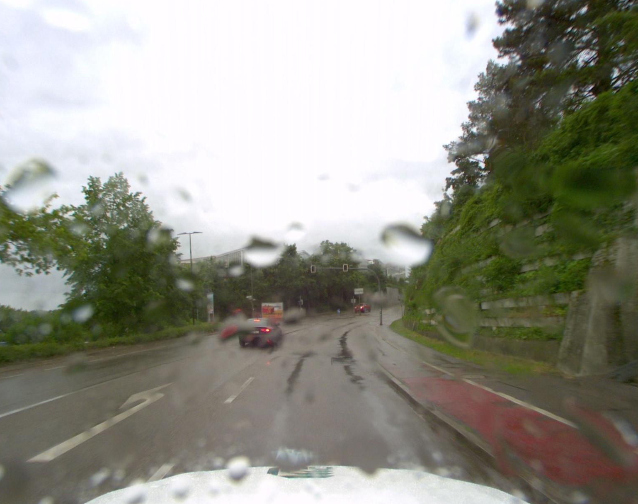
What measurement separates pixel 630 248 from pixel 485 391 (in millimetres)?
4789

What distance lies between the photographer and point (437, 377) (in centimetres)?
859

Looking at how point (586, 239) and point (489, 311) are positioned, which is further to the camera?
point (489, 311)

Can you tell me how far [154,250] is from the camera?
75.6 feet

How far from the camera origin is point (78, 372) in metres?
10.4

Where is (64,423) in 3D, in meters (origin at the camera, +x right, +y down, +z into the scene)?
(-3.69, 2.42, 5.29)

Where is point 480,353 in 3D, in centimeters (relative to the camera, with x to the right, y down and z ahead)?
(506, 321, 1273)

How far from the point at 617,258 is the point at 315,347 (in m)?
12.1

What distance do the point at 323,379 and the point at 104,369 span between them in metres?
6.66

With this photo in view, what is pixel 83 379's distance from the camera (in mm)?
9243

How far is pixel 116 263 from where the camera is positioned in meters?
22.8

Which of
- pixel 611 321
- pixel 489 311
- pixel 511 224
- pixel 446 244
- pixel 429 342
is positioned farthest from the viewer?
pixel 446 244

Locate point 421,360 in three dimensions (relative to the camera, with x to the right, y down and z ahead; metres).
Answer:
(3.04, 3.26, 11.96)

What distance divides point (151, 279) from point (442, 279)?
15.7 metres

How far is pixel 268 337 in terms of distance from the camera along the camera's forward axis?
1891cm

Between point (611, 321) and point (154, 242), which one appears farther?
point (154, 242)

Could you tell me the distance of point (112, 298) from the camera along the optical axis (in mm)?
20498

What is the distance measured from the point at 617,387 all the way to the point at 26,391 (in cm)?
1150

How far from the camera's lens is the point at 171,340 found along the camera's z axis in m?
22.6

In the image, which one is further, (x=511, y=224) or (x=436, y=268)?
(x=436, y=268)

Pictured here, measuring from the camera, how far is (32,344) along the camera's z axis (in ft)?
43.0

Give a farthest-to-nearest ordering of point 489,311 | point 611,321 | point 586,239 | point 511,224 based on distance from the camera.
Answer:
point 511,224, point 489,311, point 586,239, point 611,321

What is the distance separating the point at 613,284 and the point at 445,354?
585 centimetres
